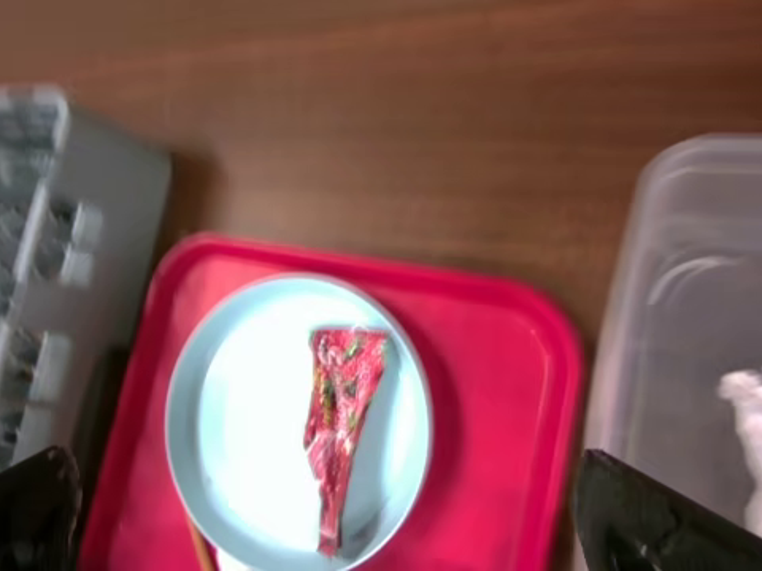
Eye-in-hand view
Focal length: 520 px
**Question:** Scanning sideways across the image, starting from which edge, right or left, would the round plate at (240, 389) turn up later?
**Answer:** right

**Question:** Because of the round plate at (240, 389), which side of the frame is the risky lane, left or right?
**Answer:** left

